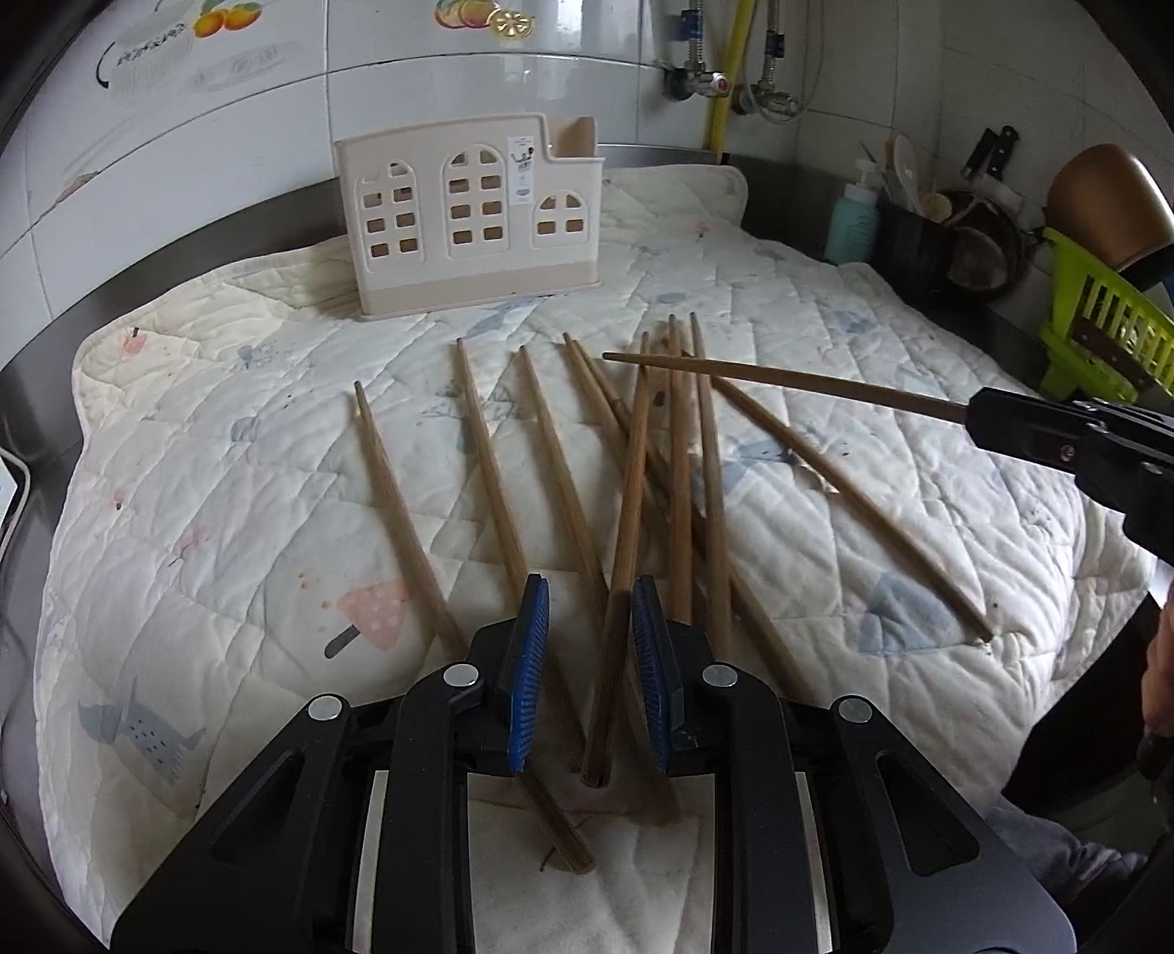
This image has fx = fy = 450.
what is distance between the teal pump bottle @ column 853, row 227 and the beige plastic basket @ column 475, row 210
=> 0.479 m.
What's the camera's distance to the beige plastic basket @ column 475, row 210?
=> 0.268 m.
